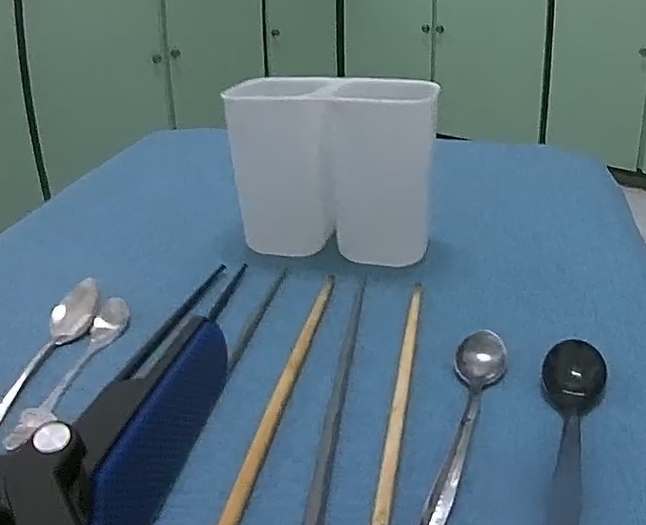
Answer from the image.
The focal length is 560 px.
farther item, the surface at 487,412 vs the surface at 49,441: the surface at 487,412
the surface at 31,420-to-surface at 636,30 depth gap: 113.4 cm
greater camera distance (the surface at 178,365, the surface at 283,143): the surface at 283,143
